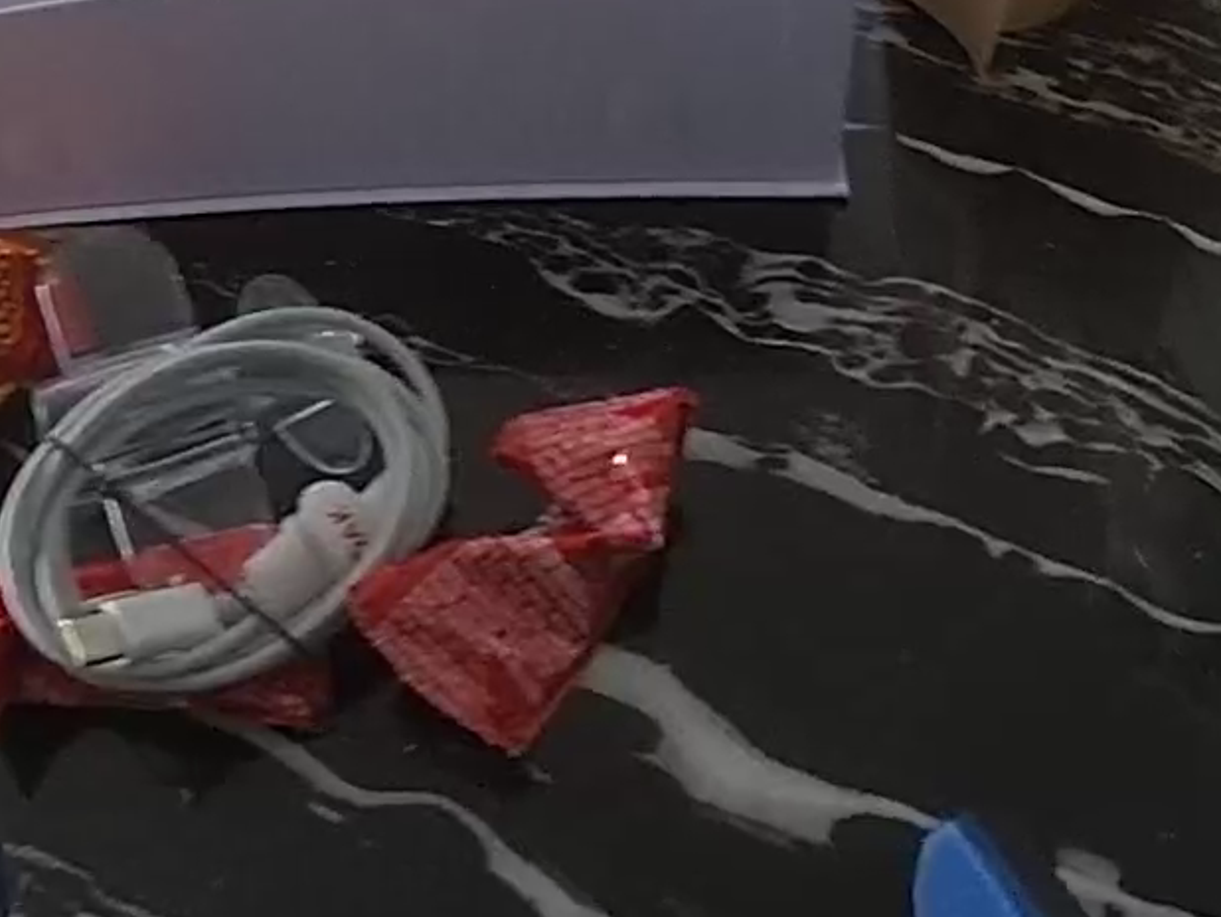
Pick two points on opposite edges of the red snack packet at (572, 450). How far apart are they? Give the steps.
True span ~ 2.9 cm
Edges: (499, 433), (674, 474)
Span in the image = sqrt((674 - 499)**2 + (474 - 433)**2) = 180 px
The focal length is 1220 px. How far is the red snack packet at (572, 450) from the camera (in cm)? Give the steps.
Depth = focal length * true span / span in the image = 1220 * 2.9 / 180 = 19.7 cm
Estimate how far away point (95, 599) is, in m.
0.199
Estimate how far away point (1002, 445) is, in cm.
20.3
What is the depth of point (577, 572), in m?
0.184
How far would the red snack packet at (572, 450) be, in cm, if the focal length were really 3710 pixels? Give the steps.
Depth = focal length * true span / span in the image = 3710 * 2.9 / 180 = 59.8 cm
